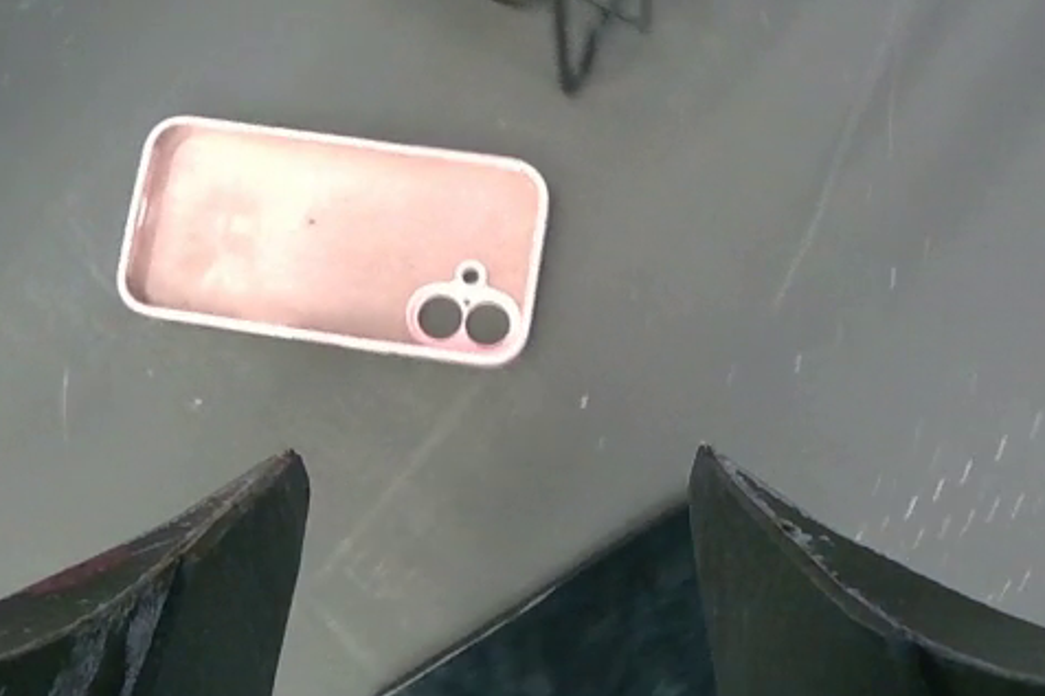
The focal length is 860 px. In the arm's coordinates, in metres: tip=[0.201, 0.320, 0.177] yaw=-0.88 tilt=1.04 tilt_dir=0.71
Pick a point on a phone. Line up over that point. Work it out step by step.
Phone: pixel (580, 692)
Going straight down, the gripper lands at: (519, 485)
Gap right in the image ≈ 0.021 m
Gap up in the image ≈ -0.069 m
Image right, in the arm's axes = (cos(yaw), sin(yaw)) = (cos(-0.88), sin(-0.88)) = (0.637, -0.771)
Image up, in the arm's axes = (-sin(yaw), cos(yaw)) = (0.771, 0.637)
Move = gap right × image right + gap up × image up = 0.021 × (0.637, -0.771) + (-0.069) × (0.771, 0.637) = (-0.040, -0.060) m
New position = tip + move = (0.201, 0.320) + (-0.040, -0.060) = (0.161, 0.260) m
Length of the move = √((-0.040)² + (-0.060)²) = 0.072 m
Lined up to begin with (within 0.02 m)? 0.072 ≥ 0.02, so no
